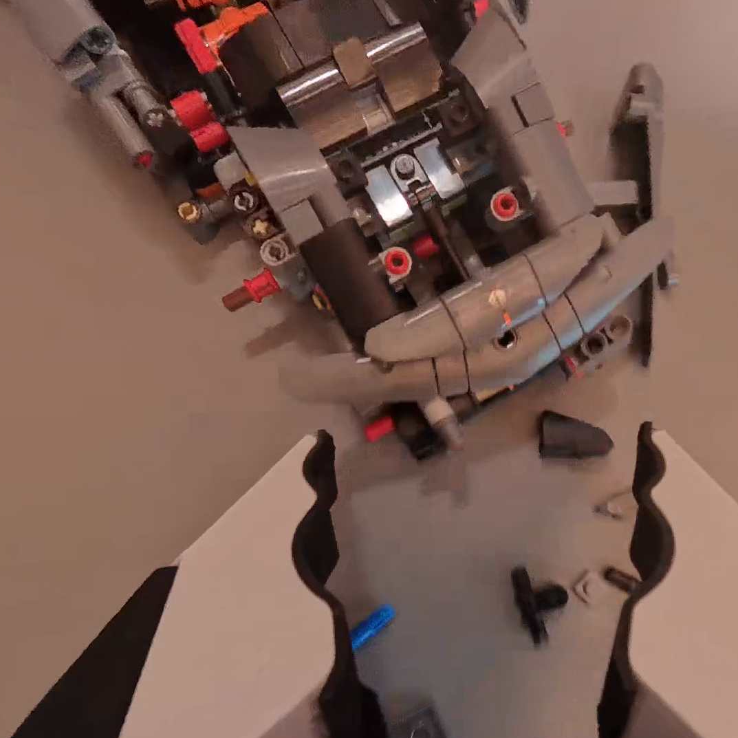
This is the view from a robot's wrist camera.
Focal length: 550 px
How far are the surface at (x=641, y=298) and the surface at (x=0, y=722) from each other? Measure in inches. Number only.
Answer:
9.1
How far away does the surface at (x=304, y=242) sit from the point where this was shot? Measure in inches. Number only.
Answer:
5.7
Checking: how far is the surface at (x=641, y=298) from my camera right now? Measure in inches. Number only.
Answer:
7.0
